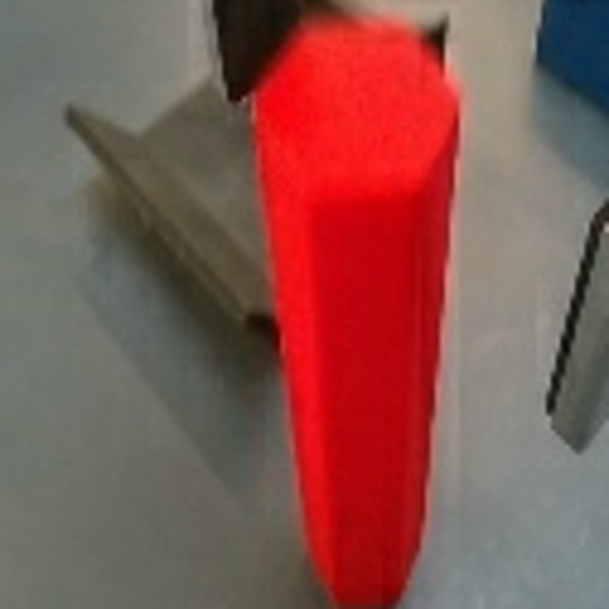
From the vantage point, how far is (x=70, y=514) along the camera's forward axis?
27.9 centimetres

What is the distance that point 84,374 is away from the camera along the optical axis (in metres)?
0.31

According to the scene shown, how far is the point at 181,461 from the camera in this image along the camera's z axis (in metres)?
0.28

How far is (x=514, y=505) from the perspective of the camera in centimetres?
26.5

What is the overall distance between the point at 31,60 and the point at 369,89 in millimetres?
306

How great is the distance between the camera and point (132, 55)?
400 mm

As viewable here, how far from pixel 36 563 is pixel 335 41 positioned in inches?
7.44

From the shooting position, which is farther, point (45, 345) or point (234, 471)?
point (45, 345)

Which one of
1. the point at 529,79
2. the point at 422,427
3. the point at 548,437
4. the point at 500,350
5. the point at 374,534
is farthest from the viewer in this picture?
the point at 529,79

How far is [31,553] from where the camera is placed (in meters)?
0.27

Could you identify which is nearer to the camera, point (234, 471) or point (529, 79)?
point (234, 471)

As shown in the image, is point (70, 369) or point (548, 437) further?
point (70, 369)

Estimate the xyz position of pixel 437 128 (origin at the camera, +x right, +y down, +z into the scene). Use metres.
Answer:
(0.025, -0.025, 0.141)

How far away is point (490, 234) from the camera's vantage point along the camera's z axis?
12.80 inches

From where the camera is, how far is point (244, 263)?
1.016 ft

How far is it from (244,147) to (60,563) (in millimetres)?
158

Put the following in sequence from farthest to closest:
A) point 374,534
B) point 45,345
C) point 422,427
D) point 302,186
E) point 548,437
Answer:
point 45,345, point 548,437, point 374,534, point 422,427, point 302,186

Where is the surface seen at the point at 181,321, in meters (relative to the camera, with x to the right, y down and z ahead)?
(-0.050, 0.006, 0.317)

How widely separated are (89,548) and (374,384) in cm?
14.7

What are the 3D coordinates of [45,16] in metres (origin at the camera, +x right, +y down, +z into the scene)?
(-0.137, -0.115, 0.421)

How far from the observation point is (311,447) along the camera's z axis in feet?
0.64

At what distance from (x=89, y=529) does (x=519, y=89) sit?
24.9 centimetres
